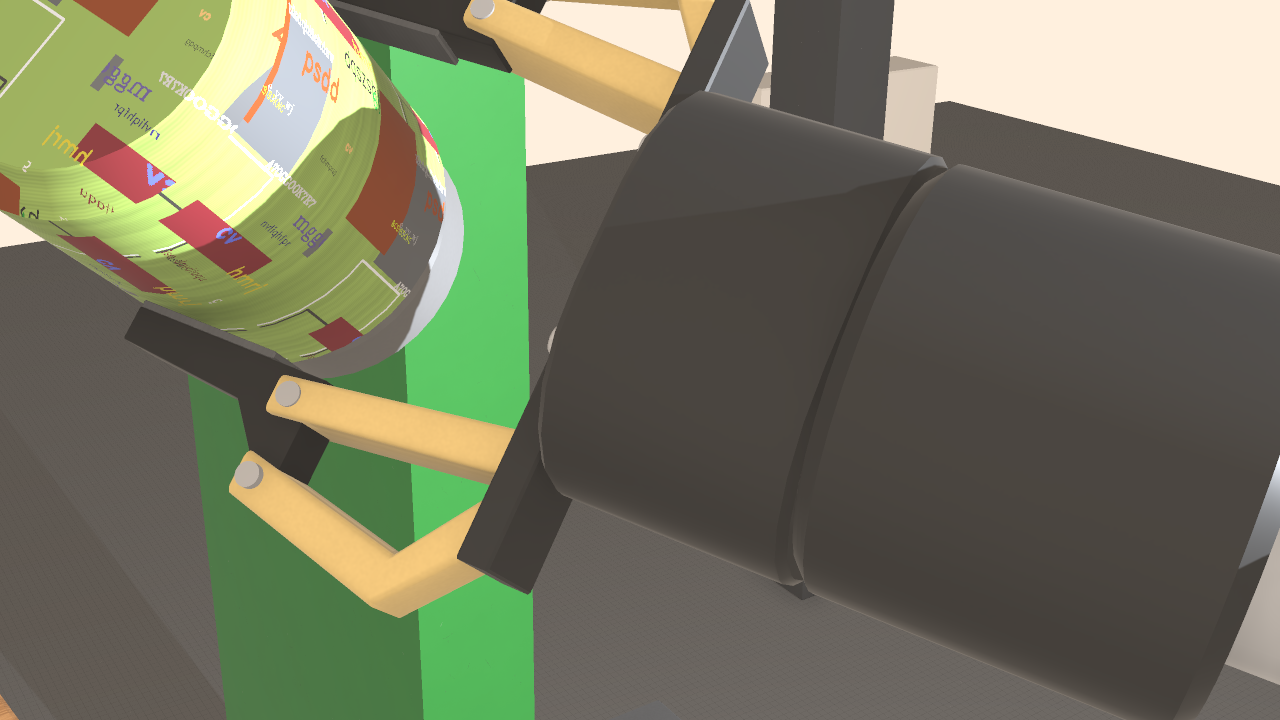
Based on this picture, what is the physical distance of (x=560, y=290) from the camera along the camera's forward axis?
3.920 meters

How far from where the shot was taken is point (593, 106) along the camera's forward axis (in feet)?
0.872

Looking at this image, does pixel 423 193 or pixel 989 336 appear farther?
pixel 423 193

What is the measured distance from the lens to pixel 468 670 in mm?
1236

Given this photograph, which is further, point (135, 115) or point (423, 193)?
point (423, 193)

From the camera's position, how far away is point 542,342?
11.705 feet

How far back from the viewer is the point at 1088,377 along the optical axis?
7.37 inches

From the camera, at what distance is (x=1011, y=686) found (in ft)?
7.414

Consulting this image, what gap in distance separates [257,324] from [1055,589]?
0.154m

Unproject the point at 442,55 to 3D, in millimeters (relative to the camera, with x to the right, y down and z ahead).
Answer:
(-37, -58, 274)

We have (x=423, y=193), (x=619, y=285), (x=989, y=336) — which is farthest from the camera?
(x=423, y=193)

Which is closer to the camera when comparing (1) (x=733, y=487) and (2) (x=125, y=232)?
(1) (x=733, y=487)

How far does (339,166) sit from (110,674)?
2.209 meters

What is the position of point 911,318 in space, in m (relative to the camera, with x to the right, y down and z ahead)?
(0.037, -0.006, 0.195)

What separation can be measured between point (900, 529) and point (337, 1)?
150 mm

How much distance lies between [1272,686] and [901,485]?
92.03 inches

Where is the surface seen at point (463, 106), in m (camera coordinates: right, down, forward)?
(-0.129, -0.185, 1.058)

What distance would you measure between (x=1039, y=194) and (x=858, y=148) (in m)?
0.028

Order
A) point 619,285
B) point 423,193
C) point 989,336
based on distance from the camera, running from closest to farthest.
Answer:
point 989,336, point 619,285, point 423,193

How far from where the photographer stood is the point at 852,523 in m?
0.201

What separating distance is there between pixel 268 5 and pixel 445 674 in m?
1.051

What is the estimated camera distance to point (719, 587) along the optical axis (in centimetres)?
251.9

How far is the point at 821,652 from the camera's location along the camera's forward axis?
233.9 centimetres
